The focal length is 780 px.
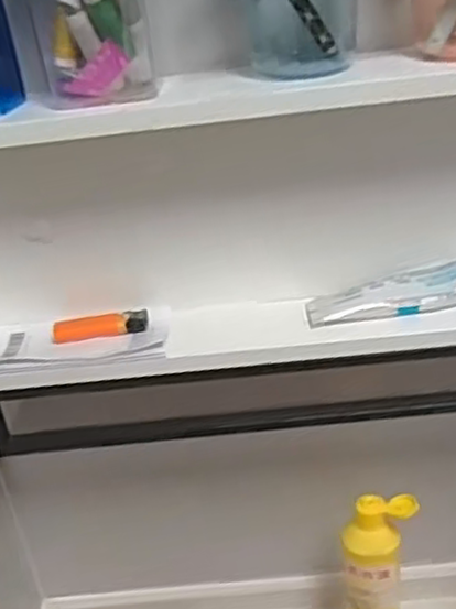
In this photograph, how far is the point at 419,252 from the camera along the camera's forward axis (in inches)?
31.50

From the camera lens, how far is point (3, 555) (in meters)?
0.78

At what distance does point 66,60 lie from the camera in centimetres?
57.4

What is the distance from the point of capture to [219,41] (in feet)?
2.10

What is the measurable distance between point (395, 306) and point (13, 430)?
356 mm

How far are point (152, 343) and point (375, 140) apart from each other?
1.017 ft

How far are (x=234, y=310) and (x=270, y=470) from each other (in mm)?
283

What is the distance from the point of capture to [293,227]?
795 mm

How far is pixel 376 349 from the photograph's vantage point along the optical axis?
64.7 cm

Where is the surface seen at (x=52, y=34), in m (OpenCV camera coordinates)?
(-0.120, -0.182, 0.566)

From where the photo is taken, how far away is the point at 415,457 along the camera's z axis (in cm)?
89.0

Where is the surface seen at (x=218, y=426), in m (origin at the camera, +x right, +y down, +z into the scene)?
(-0.009, 0.131, 0.817)

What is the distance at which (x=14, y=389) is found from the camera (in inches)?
25.72

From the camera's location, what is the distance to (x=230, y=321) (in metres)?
0.67

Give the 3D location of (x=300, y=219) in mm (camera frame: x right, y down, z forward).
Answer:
(72, -81, 796)
